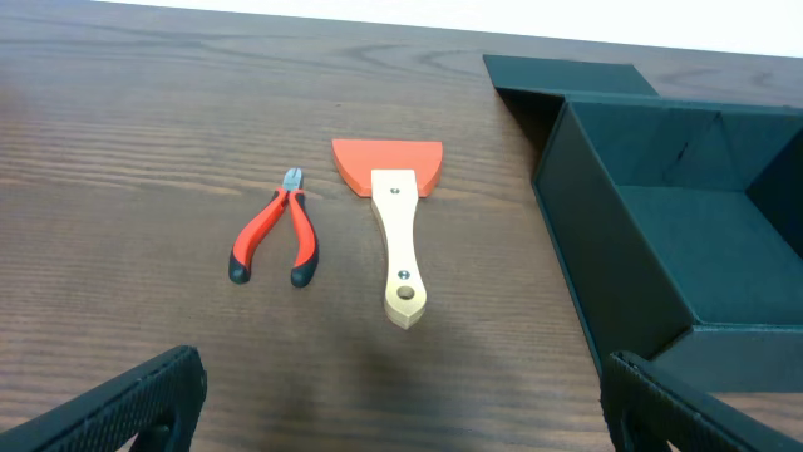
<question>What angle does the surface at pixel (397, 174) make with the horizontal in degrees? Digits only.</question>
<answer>7</answer>
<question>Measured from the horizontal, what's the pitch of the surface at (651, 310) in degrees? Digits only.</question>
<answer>89</answer>
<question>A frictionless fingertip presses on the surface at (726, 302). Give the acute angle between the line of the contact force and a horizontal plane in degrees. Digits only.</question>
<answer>89</answer>
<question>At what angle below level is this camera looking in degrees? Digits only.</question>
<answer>47</answer>
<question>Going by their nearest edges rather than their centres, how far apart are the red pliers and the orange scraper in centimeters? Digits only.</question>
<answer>2.8</answer>
